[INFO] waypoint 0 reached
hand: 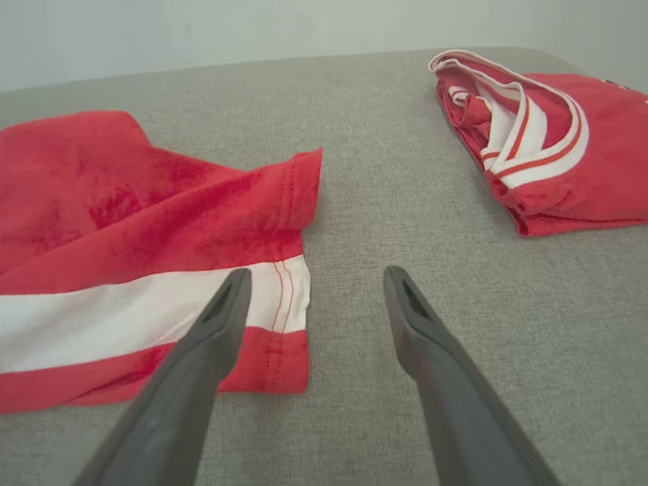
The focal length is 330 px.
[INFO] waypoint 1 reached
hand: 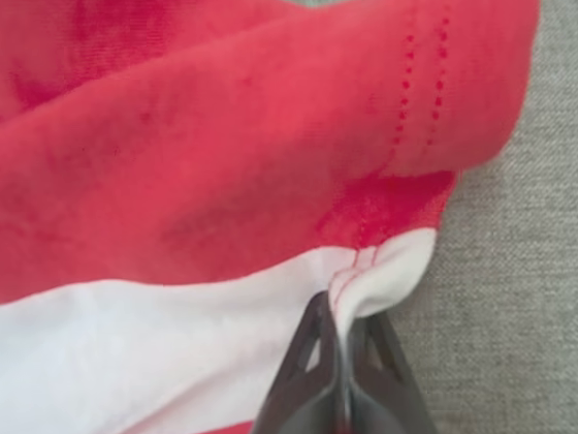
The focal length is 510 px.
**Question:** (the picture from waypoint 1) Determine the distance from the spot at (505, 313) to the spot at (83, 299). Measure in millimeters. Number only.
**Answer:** 86

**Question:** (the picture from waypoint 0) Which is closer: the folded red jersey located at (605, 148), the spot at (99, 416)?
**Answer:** spot at (99, 416)

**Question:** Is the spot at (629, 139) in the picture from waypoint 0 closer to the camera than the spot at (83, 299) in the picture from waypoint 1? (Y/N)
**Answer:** N

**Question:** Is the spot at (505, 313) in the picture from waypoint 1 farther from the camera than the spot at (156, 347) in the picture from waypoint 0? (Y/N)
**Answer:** N

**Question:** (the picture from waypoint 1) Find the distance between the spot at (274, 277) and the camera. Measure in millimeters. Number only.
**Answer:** 107

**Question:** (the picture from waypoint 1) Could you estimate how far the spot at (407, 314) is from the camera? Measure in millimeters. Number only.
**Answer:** 99

